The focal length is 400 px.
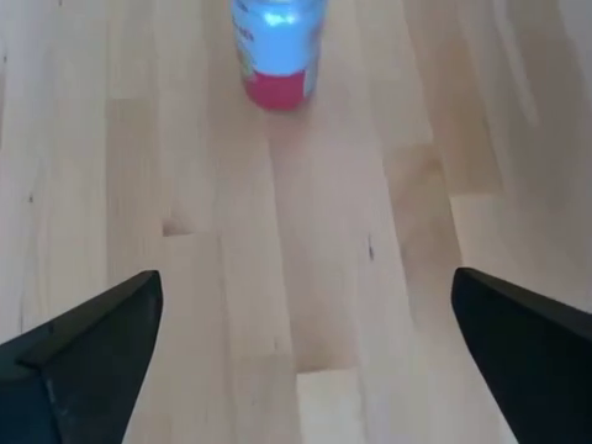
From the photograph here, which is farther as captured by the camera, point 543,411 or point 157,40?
point 157,40

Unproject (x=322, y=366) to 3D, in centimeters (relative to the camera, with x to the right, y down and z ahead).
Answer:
(1.9, 10.8, 30.0)

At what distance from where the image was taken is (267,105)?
0.340 m

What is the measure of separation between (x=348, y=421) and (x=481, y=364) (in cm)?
22.4

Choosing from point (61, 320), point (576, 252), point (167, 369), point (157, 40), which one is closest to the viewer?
point (61, 320)

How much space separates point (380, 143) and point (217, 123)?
0.141 metres

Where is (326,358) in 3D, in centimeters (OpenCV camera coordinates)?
(2.2, 10.2, 30.2)

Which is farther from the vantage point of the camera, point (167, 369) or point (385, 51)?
point (385, 51)

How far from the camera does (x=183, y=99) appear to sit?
349 mm

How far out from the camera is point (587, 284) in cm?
32.4

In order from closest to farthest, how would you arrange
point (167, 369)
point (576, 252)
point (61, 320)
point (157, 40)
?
point (61, 320), point (167, 369), point (576, 252), point (157, 40)

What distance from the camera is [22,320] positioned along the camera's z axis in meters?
0.298

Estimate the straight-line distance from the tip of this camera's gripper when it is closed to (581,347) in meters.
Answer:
0.059

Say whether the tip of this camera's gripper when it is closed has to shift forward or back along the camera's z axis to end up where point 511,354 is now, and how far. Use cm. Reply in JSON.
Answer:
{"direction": "back", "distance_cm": 2.1}

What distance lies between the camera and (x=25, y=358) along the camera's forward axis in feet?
0.189

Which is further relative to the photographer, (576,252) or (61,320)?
(576,252)

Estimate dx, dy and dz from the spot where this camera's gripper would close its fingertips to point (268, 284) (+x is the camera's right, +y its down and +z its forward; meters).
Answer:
(-0.026, 0.030, 0.204)

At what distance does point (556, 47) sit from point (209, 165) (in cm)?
33.0

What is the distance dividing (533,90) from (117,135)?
14.40 inches

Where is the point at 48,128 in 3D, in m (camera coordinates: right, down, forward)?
(-0.218, -0.082, 0.338)

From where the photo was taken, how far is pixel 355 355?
303 mm

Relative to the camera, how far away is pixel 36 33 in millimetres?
361

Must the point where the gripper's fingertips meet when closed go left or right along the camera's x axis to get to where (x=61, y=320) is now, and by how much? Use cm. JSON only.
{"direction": "left", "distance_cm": 4.7}

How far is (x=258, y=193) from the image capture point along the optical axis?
33.1 cm

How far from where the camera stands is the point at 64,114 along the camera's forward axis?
0.342m

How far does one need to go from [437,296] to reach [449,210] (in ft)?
0.233

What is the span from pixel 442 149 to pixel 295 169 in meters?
0.125
